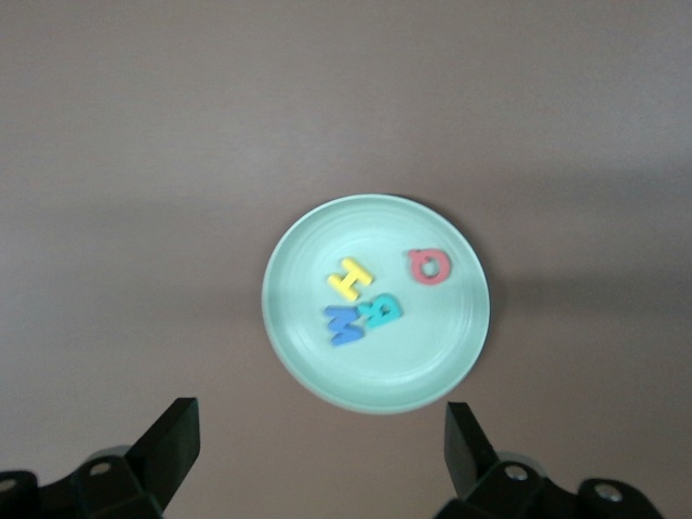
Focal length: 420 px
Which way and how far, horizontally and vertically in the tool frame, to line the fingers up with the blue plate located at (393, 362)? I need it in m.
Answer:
The alignment correction needed for the blue plate located at (393, 362) in the gripper frame is 0.051 m right and 0.051 m down.
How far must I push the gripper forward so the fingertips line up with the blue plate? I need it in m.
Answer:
The along-axis distance from the fingertips to the blue plate works out to 0.228 m.
